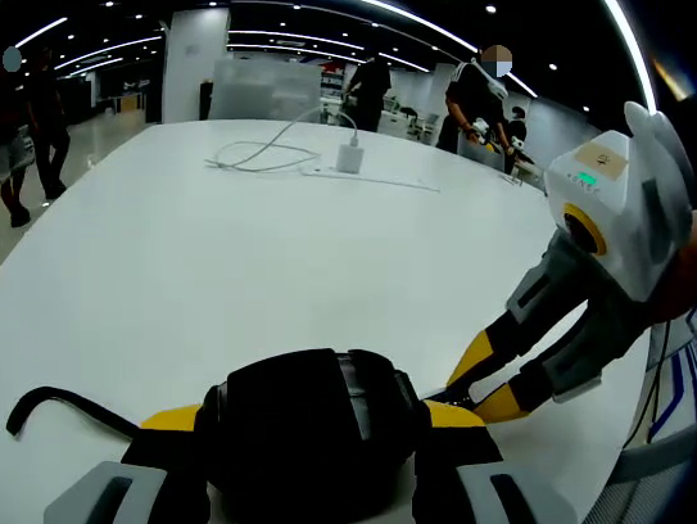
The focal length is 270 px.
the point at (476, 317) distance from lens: 9.7 in
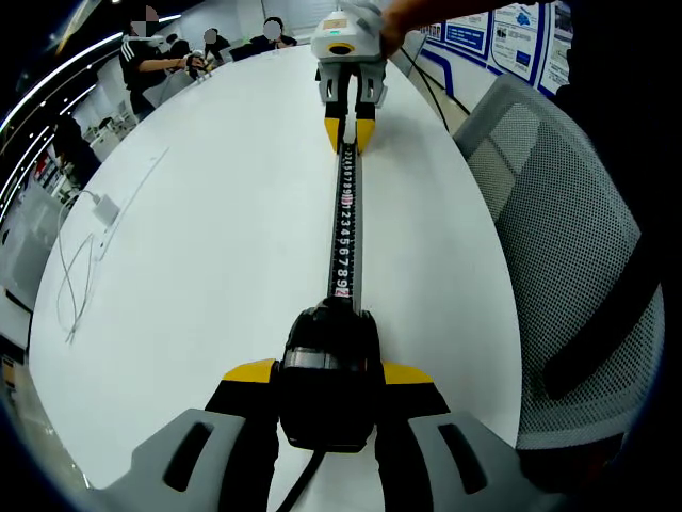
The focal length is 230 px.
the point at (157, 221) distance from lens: 9.6 in
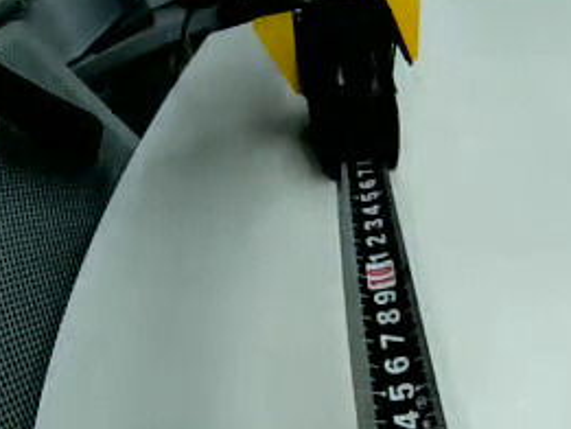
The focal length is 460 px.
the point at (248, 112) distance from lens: 13.1 in
